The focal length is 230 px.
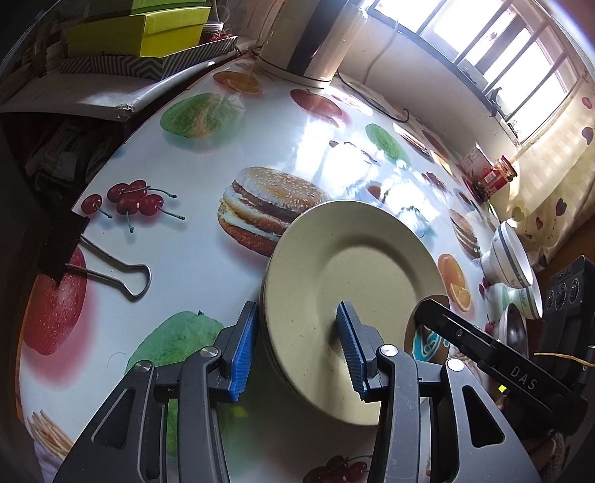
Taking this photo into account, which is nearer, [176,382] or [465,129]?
[176,382]

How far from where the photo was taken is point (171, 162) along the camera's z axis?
15.5 centimetres

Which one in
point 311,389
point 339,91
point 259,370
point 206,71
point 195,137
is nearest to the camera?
point 311,389

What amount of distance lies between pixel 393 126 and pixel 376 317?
1.280 ft

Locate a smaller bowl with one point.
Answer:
(527,303)

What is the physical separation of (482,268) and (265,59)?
48.9 cm

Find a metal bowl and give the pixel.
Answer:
(514, 335)

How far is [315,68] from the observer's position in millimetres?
292

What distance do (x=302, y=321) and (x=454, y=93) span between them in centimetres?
74.4

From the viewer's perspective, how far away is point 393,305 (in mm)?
143

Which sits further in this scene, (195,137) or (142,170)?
(195,137)

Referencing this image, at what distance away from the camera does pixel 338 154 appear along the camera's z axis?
0.786ft

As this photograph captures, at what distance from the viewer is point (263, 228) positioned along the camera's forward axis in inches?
6.27

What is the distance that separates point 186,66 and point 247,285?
1.107 feet

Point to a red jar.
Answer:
[497,178]

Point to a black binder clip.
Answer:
[73,256]

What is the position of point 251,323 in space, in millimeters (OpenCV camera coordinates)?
(-22, 38, 100)

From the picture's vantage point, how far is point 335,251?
142 millimetres

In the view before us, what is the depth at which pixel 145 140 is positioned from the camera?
0.154 meters

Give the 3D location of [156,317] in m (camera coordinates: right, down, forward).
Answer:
(-0.079, 0.042, 0.105)

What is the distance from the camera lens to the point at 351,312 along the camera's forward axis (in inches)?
4.21
